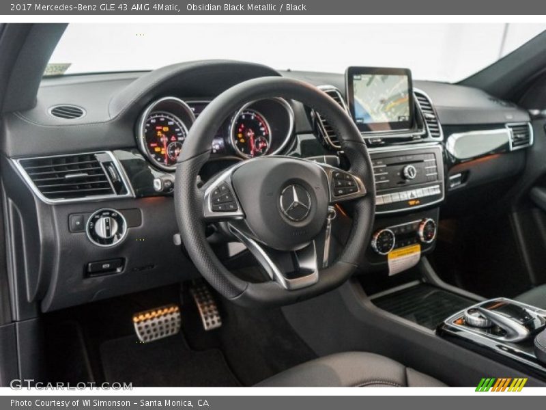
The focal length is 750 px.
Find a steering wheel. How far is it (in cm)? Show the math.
Position in the image: (273, 201)
Edges: (256, 78), (287, 302)
Size in the image = √((287 − 256)² + (302 − 78)²) = 226 px
Physical size ≈ 37.8 cm
Depth = focal length × physical size / size in the image = 750 × 37.8 / 226 = 125.4 cm
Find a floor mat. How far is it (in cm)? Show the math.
Position in the image: (164, 364)
Edges: (100, 354), (233, 374)
Size in the image = √((233 − 100)² + (374 − 354)²) = 134 px
Physical size ≈ 32.1 cm
Depth = focal length × physical size / size in the image = 750 × 32.1 / 134 = 179.7 cm
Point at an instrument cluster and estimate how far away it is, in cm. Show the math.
Position in the image: (228, 139)
Edges: (136, 133), (293, 125)
Size in the image = √((293 − 136)² + (133 − 125)²) = 157 px
Physical size ≈ 30.4 cm
Depth = focal length × physical size / size in the image = 750 × 30.4 / 157 = 145.2 cm
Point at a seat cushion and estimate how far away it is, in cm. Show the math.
Position in the image: (351, 372)
Edges: (256, 385), (445, 385)
Size in the image = 445 − 256 = 189 px
Physical size ≈ 33.3 cm
Depth = focal length × physical size / size in the image = 750 × 33.3 / 189 = 132.1 cm
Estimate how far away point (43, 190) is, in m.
1.324
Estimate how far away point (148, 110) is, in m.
1.395
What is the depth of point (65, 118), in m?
1.375
